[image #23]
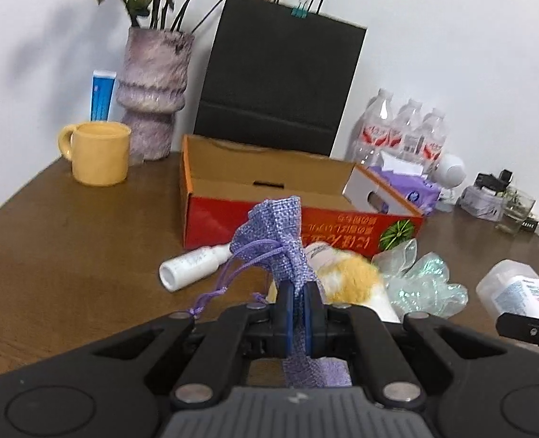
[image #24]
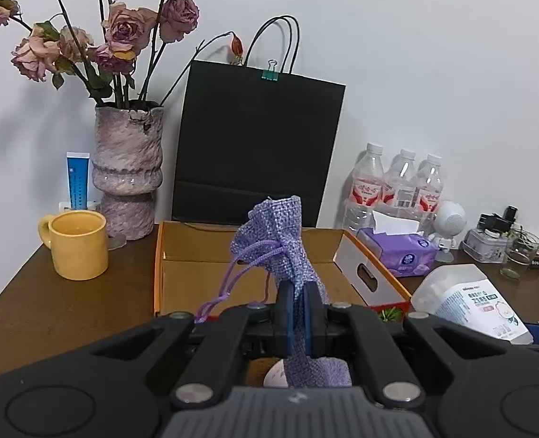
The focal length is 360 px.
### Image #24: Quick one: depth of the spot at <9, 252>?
Roughly 729 mm.

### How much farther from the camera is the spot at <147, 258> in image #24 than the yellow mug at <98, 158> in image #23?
111 mm.

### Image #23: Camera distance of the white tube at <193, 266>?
Roughly 341 mm.

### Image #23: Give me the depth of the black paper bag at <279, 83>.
Roughly 587 mm.

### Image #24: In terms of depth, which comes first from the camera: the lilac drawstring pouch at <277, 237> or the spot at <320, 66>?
The lilac drawstring pouch at <277, 237>.

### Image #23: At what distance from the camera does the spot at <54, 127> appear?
Roughly 684 mm.

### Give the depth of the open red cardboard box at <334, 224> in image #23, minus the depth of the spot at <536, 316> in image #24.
-108 mm.

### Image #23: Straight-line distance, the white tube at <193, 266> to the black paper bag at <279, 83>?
Roughly 384 mm.

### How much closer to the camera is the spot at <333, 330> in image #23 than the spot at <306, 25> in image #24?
499 mm.

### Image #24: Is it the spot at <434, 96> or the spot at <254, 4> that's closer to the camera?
The spot at <254, 4>.

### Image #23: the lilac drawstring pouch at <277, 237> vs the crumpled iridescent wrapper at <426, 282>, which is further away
The crumpled iridescent wrapper.

